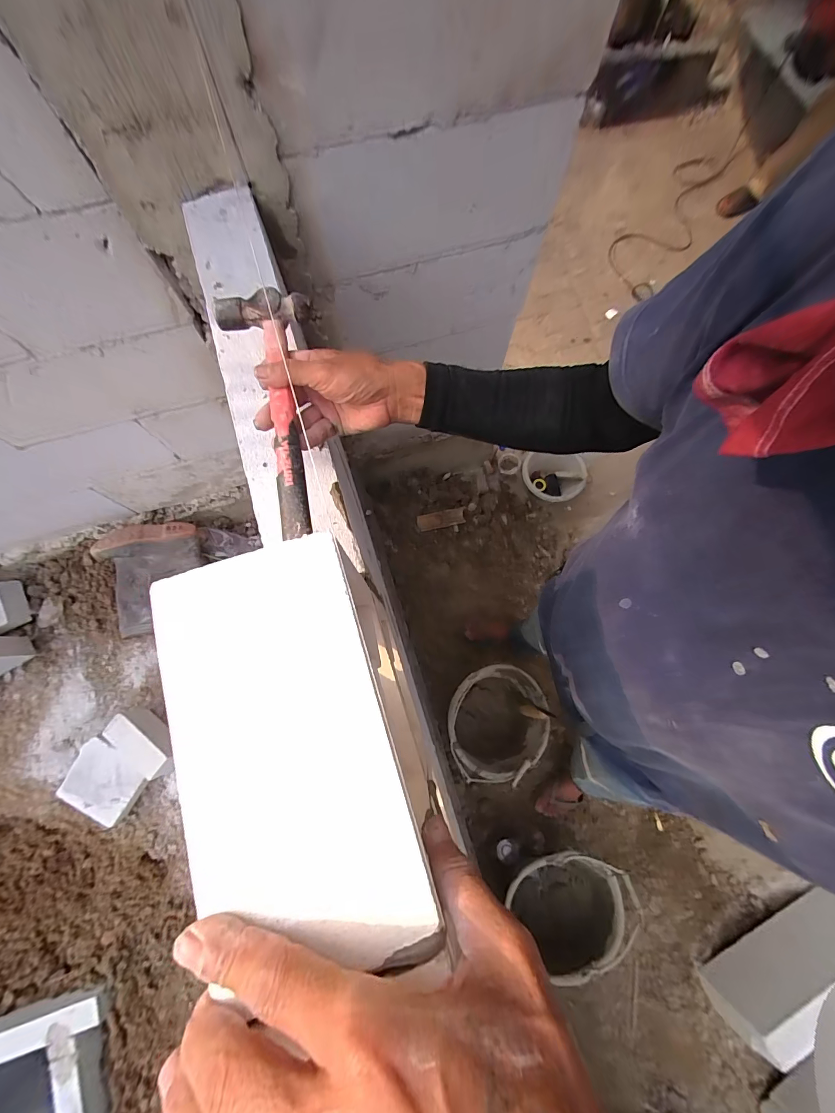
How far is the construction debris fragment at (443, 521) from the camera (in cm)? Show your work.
Endpoints: (416, 525), (464, 515)
Real size ≈ 19.5 cm
Size in pixels = sqrt((464 - 416)^2 + (525 - 515)^2) = 49 px
Focal length ≈ 390 px
Depth = focal length * real size / size in pixels = 390 * 19.5 / 49 = 155.2 cm
